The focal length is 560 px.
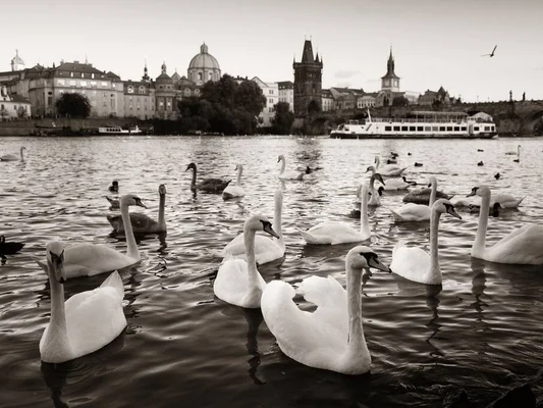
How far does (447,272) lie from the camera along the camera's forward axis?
7.94 meters

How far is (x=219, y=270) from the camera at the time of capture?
7051 mm

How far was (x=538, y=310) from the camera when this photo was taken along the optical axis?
6.30 metres

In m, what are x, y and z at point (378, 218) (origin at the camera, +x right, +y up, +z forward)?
(2.45, -0.34, 12.73)

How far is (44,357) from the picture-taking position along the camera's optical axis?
4898mm

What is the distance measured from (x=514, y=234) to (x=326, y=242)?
9.89 ft

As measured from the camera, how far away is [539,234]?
8.09m

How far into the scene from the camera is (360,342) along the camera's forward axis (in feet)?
15.2

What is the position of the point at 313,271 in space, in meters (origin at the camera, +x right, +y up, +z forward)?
(0.60, -0.98, 8.01)

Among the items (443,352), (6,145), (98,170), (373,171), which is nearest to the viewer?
(443,352)

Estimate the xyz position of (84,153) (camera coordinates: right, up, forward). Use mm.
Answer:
(-14314, 3852, 42874)

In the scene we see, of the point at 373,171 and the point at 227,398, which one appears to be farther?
the point at 373,171

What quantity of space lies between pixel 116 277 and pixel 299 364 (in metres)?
2.46

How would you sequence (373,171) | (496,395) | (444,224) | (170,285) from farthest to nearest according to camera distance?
1. (373,171)
2. (444,224)
3. (170,285)
4. (496,395)

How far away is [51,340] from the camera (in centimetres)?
486

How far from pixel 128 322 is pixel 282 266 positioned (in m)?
2.87

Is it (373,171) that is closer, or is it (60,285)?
(60,285)

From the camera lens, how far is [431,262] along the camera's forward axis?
718 centimetres

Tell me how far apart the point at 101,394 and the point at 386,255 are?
18.7 ft

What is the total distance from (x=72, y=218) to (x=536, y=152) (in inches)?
1833

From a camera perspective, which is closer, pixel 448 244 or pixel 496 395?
pixel 496 395

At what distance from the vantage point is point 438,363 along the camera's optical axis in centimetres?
489

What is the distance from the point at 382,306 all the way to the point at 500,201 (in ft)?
28.1
